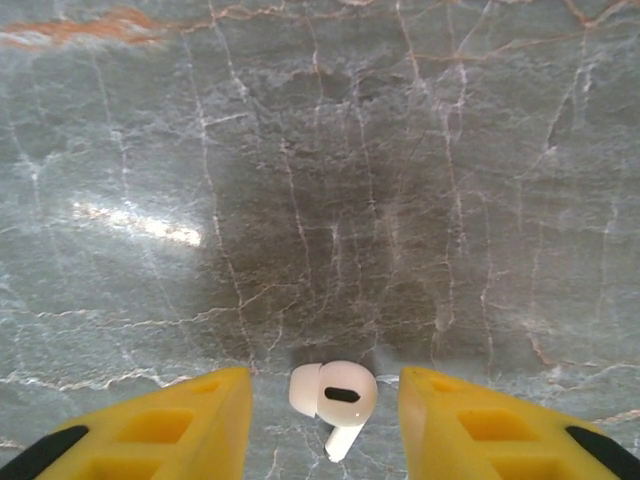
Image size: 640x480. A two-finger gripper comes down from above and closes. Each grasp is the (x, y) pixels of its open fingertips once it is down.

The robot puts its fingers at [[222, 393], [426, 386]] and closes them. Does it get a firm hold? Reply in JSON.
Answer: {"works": false, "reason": "slips"}

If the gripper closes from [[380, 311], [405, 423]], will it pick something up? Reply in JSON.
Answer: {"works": false, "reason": "slips"}

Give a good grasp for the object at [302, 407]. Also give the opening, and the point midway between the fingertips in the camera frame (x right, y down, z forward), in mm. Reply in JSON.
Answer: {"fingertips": [[306, 338], [347, 431]], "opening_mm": 33, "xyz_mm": [1, 39, 102]}

